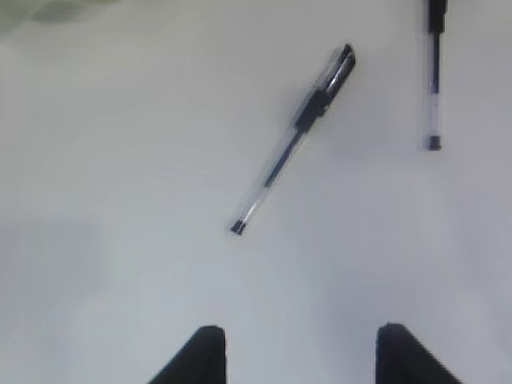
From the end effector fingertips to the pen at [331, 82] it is 27 centimetres.
